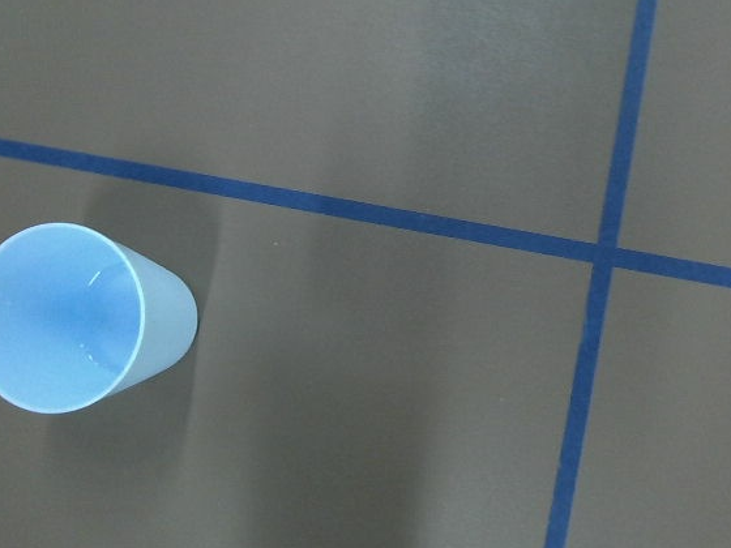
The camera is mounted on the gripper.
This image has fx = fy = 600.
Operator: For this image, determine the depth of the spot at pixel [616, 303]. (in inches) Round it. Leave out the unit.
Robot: 12
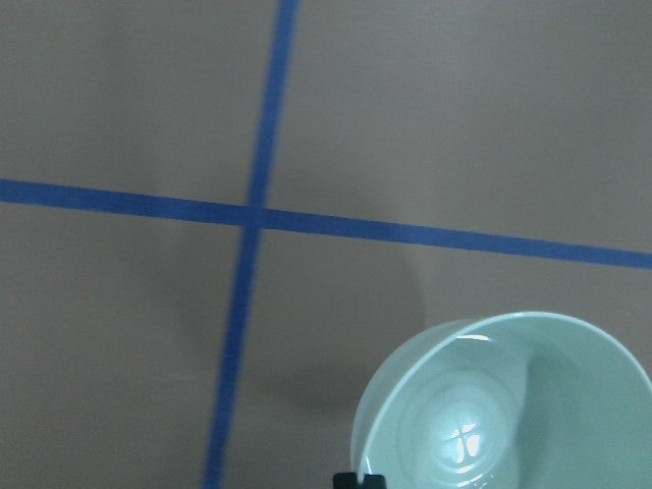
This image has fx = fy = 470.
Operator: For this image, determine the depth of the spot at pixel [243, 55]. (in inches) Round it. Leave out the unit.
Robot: 9
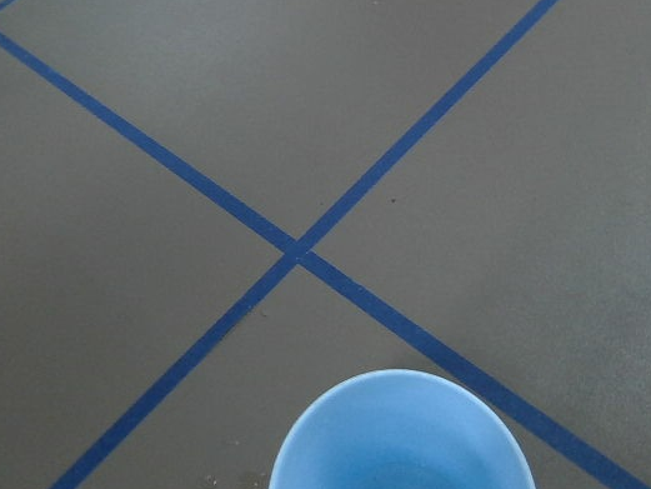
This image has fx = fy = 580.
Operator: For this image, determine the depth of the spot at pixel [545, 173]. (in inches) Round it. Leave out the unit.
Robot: 12
